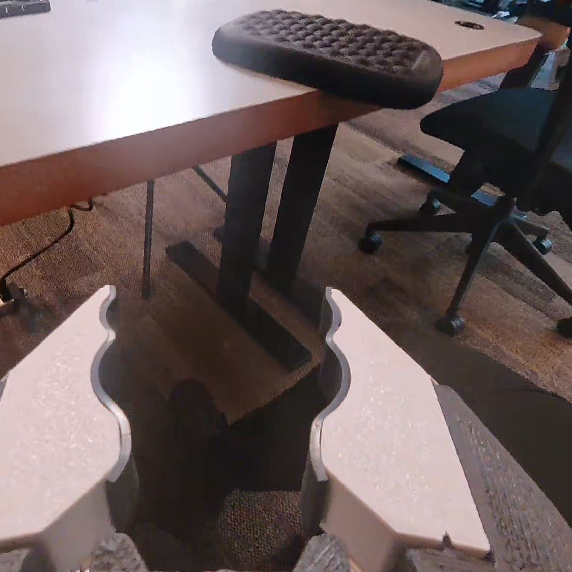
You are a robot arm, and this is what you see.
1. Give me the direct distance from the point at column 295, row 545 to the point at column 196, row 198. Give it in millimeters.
1179 millimeters
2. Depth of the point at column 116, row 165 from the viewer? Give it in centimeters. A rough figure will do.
24 centimeters
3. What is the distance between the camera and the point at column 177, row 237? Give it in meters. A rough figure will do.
1.33 meters
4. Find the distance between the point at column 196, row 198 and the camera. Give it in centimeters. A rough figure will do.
152 centimeters
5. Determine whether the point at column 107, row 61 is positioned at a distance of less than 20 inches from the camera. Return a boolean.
true
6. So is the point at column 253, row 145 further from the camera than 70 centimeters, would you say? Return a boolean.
false
